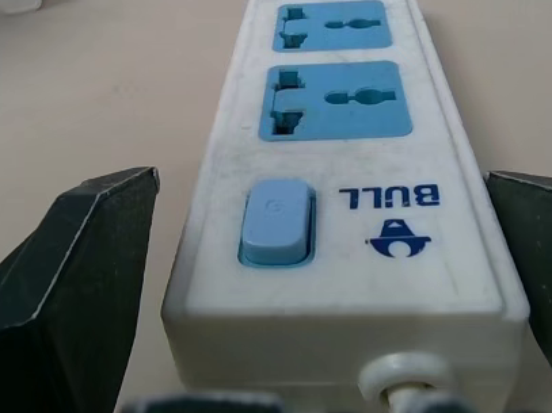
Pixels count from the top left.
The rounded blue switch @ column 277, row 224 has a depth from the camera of 9 centimetres.
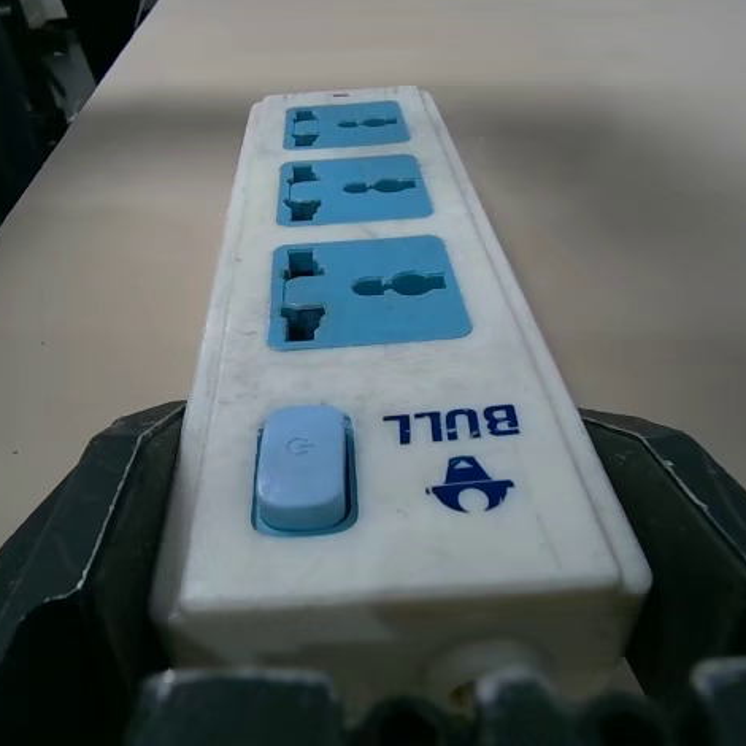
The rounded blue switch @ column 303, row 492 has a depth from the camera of 7 centimetres.
